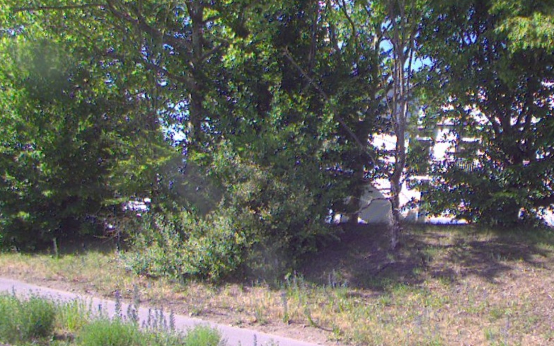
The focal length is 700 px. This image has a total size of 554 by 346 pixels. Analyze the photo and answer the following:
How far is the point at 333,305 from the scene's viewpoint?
39.8 feet

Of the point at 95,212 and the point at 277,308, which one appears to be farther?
the point at 95,212

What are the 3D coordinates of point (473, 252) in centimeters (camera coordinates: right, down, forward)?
(395, 151, 1366)

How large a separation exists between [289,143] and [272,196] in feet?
5.61

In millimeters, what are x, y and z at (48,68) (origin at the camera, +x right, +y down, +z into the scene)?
(-5638, -2418, 18608)

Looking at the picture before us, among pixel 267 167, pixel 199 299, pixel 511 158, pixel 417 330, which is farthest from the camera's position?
pixel 511 158

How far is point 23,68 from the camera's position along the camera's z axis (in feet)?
63.9

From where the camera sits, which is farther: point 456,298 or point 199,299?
point 199,299

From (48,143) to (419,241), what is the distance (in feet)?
28.7

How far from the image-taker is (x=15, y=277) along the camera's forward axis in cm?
1554

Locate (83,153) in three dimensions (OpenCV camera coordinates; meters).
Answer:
(-4.86, -0.42, 18.58)

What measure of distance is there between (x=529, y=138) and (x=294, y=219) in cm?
517

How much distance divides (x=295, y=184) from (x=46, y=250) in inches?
278

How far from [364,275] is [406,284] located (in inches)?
37.3

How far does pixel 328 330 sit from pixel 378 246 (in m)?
3.89

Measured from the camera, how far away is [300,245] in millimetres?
14444

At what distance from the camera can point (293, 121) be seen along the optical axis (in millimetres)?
18934

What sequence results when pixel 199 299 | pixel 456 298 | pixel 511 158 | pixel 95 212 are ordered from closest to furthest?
pixel 456 298
pixel 199 299
pixel 511 158
pixel 95 212

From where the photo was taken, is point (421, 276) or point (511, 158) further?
point (511, 158)

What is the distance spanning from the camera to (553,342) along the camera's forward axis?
388 inches

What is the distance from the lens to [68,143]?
17.3 m

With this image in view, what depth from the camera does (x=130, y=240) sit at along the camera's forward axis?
17709 millimetres

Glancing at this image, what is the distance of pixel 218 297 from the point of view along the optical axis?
42.7ft
